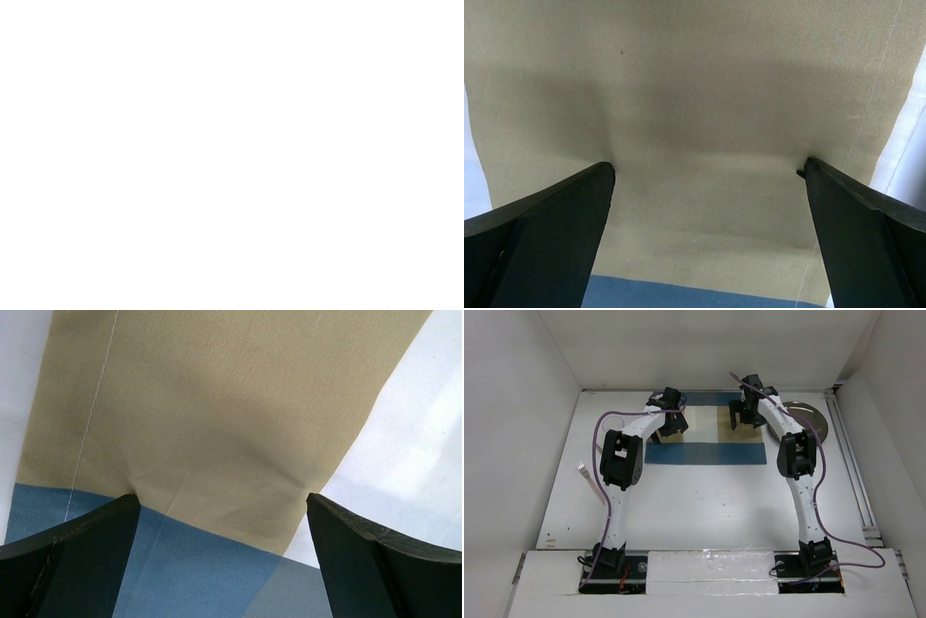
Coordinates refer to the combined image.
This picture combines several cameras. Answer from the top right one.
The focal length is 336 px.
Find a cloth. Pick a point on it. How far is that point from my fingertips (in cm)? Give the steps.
Where the fingertips would meet: pixel (708, 167), depth ≈ 14.9 cm
Cloth: pixel (702, 19), depth ≈ 12.5 cm
Forward = object depth − fingertip depth = 12.5 − 14.9 = -2.4 cm
Right of the fingertips ≈ -0.2 cm
Down from the fingertips ≈ -5.8 cm
Straight-line distance = √(forward² + right² + down²) = √((-2.4)² + (-0.2)² + (-5.8)²) = 6.3 cm
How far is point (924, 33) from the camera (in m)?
0.122
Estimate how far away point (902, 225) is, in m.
0.075
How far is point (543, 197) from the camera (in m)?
0.099
